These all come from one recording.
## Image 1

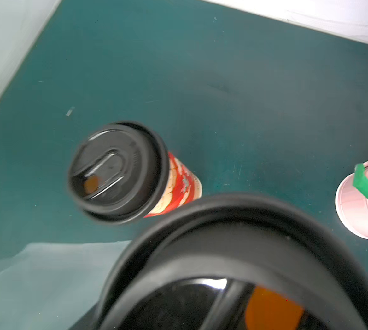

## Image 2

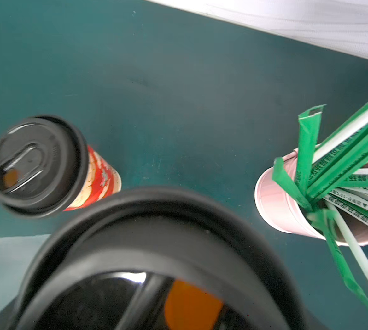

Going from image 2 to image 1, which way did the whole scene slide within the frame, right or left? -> right
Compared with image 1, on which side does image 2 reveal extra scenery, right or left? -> right
